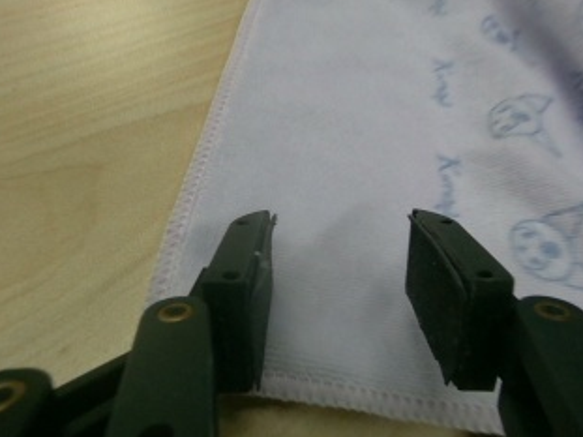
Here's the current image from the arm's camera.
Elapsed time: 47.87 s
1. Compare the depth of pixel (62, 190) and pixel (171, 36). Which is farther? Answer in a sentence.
Pixel (171, 36), it's more distant.
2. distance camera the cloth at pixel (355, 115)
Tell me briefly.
5.8 inches or so.
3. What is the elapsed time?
The elapsed time is 47.87 s.
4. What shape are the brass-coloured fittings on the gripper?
They are round, like small rings.
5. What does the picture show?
A robot gripper's two dark jaws are held open over a pale cloth with blue drawings, lying on a light wooden surface.
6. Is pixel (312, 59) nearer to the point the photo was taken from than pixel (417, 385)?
No
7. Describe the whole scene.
A whitish cloth with stitched edges lies on a light wood-grain surface. Blue cartoon-like drawings and lettering run along its right side. Two dark gripper jaws reach in from the bottom of the view, with nothing held between them.
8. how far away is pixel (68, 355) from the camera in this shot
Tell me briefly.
Close to 4.0 inches.
